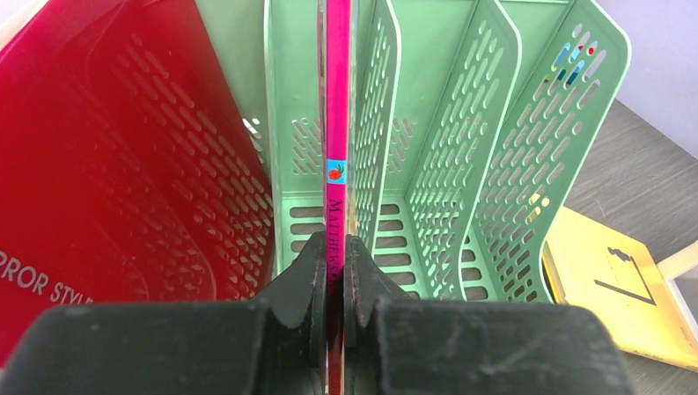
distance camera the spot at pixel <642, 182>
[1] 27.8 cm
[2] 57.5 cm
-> [2] 57.5 cm
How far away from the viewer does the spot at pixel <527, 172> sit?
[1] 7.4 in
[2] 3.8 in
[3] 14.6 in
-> [3] 14.6 in
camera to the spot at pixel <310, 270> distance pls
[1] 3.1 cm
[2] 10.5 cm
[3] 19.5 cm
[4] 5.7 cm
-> [2] 10.5 cm
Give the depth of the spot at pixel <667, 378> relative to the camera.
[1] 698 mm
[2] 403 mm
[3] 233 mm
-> [2] 403 mm
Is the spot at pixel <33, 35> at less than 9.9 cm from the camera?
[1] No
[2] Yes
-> [1] No
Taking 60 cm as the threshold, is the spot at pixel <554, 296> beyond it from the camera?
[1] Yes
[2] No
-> [2] No
